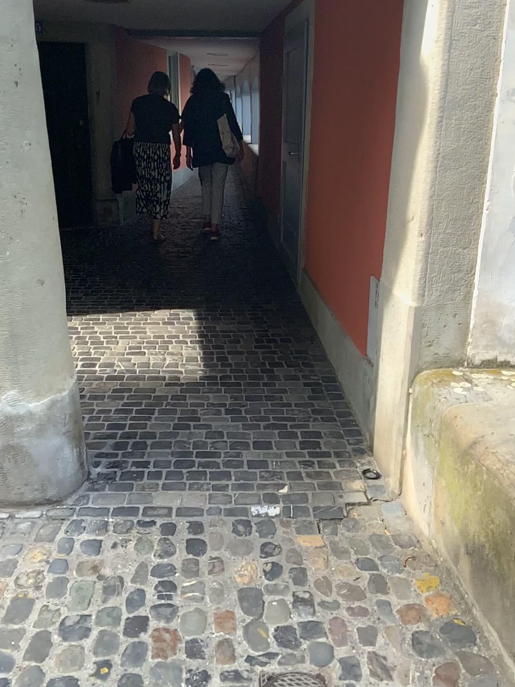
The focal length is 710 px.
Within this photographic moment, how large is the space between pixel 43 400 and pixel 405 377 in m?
1.34

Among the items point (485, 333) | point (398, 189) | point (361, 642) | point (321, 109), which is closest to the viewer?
point (361, 642)

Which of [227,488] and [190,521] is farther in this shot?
[227,488]

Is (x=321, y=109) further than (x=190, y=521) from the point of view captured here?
Yes

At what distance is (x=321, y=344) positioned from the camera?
4427mm

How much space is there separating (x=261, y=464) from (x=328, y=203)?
1.99 meters

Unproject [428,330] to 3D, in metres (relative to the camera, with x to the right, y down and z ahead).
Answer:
(0.63, -0.05, 2.60)

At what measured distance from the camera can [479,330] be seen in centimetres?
261

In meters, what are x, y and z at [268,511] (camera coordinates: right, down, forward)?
(0.04, 0.64, 2.70)

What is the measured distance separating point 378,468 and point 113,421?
1.26 m

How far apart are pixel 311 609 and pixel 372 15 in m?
2.54

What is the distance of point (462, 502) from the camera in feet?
7.08

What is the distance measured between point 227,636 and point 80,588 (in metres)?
0.52

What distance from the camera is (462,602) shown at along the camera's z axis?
85.1 inches

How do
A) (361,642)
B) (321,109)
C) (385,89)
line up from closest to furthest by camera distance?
1. (361,642)
2. (385,89)
3. (321,109)

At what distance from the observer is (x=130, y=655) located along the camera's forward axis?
1.99m

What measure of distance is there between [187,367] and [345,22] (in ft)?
6.74

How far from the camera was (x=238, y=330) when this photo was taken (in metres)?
4.69

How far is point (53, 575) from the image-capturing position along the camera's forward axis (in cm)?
230

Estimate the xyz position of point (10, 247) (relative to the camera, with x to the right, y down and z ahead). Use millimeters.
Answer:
(-829, -323, 2399)

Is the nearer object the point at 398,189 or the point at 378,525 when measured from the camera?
the point at 378,525

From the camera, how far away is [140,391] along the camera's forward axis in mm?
3723

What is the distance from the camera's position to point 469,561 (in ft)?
6.96
